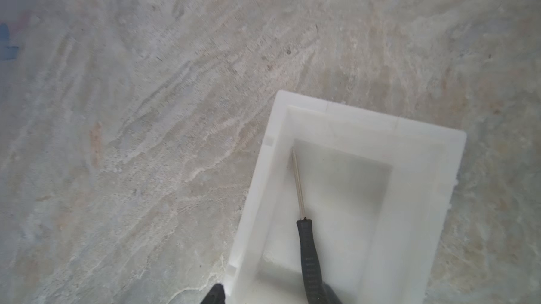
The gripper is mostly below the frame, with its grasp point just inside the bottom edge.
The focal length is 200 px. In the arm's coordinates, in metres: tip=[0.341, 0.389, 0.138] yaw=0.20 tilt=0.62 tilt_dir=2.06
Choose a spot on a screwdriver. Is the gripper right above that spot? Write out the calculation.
Screwdriver: pixel (309, 262)
Where the gripper would land: (296, 245)
Error right in the picture: about 0.013 m
Error up in the picture: about -0.011 m
Picture right, in the arm's axes = (cos(yaw), sin(yaw)) = (cos(0.20), sin(0.20)) = (0.980, 0.199)
Picture up, in the arm's axes = (-sin(yaw), cos(yaw)) = (-0.199, 0.980)
Move = error right * picture right + error up * picture up = 0.013 * (0.980, 0.199) + (-0.011) * (-0.199, 0.980) = (0.015, -0.008) m
Target = tip + move = (0.341, 0.389) + (0.015, -0.008) = (0.356, 0.381) m
Distance to move = sqrt(0.015^2 + (-0.008)^2) = 0.017 m
Lined up (within 0.02 m)? 0.017 < 0.02, so yes
